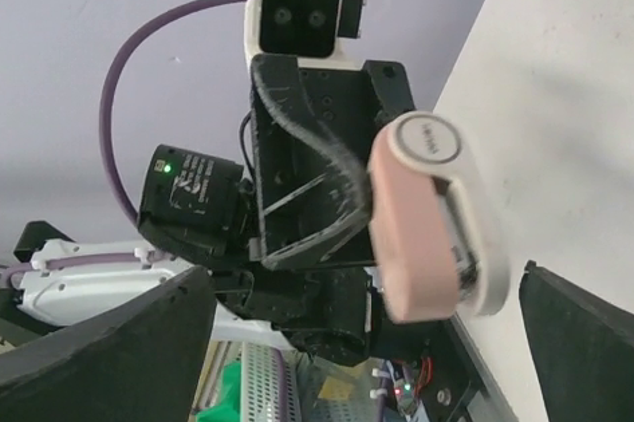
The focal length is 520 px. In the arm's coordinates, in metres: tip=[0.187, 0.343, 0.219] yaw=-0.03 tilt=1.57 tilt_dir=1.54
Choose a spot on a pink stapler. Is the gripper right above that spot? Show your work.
Pink stapler: at (438, 240)
Going straight down, the gripper lands at: (384, 282)
Error right in the image ≈ 0.019 m
Error up in the image ≈ 0.005 m
Image right, in the arm's axes = (cos(yaw), sin(yaw)) = (cos(-0.03), sin(-0.03)) = (1.000, -0.030)
Image up, in the arm's axes = (-sin(yaw), cos(yaw)) = (0.030, 1.000)
Move = error right × image right + error up × image up = 0.019 × (1.000, -0.030) + 0.005 × (0.030, 1.000) = (0.019, 0.004) m
New position = tip + move = (0.187, 0.343) + (0.019, 0.004) = (0.206, 0.347) m
Length of the move = √(0.019² + 0.004²) = 0.019 m
Lined up (within 0.02 m)? 0.019 < 0.02, so yes
